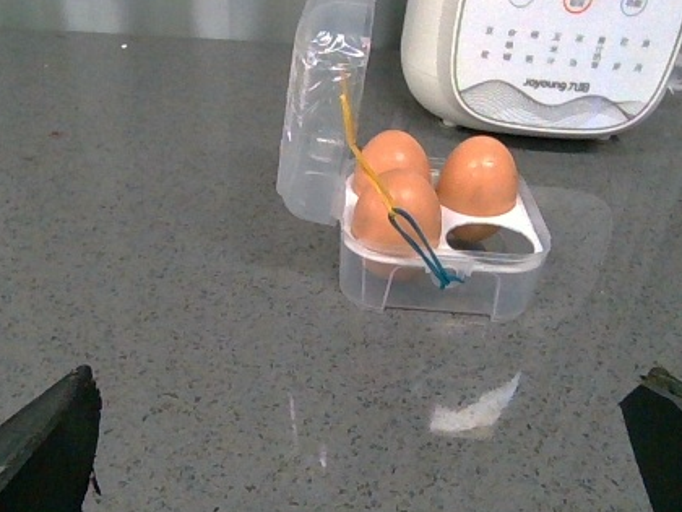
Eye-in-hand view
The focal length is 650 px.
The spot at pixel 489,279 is 25 mm above the table.
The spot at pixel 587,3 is 112 mm above the table.
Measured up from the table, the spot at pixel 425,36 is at 74 mm.
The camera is 193 mm above the table.
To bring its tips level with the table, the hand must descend 121 mm.
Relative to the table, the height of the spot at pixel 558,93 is 51 mm.
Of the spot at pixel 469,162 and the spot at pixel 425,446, the spot at pixel 425,446 is lower.
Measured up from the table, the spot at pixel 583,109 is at 41 mm.
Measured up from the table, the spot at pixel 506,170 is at 56 mm.
